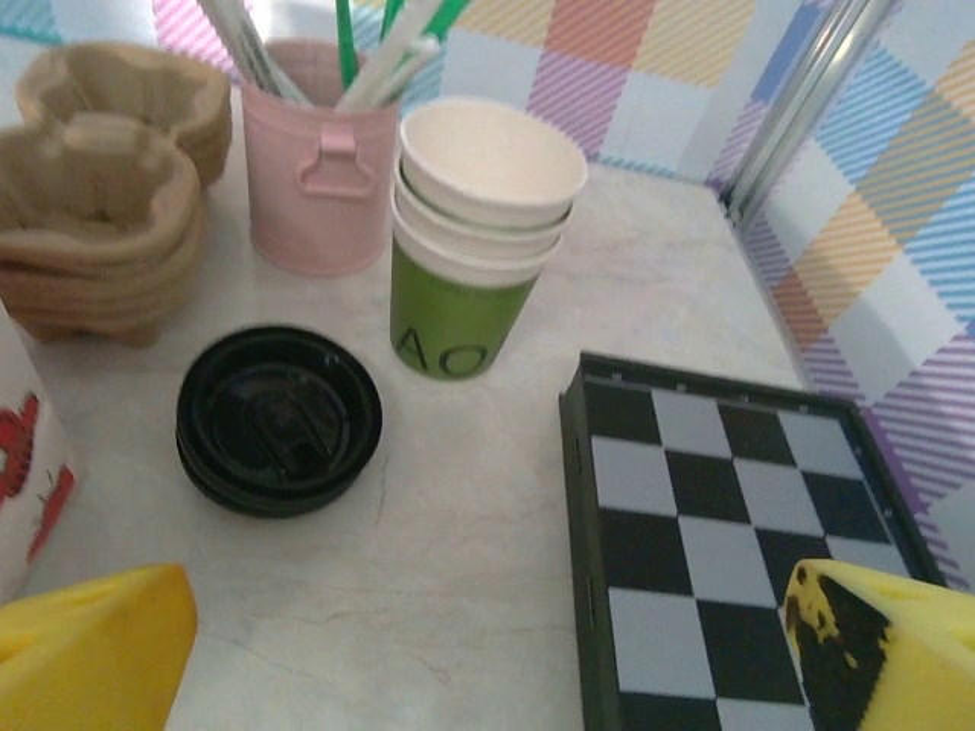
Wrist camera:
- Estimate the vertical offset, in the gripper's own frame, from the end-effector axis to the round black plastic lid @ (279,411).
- Down 7.4 centimetres
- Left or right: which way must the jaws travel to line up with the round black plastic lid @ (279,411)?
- Left
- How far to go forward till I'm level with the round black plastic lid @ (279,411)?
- 18.2 centimetres
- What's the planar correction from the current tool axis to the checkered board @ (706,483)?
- Right 11.2 centimetres, then down 11.4 centimetres
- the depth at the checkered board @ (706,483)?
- 30.3 centimetres
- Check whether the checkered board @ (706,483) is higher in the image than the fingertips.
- Yes
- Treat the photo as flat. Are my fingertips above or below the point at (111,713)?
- Above
